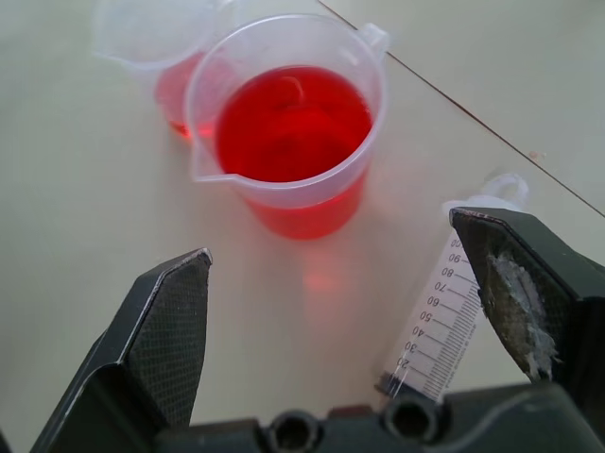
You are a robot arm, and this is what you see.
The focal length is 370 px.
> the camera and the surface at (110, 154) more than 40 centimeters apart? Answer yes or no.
No
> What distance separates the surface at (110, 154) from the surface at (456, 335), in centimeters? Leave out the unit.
26.2
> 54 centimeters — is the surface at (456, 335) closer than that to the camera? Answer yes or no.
Yes
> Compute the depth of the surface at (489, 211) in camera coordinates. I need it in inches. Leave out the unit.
3.2
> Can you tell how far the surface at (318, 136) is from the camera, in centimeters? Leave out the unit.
23.8
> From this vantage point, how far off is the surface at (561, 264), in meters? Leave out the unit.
0.063
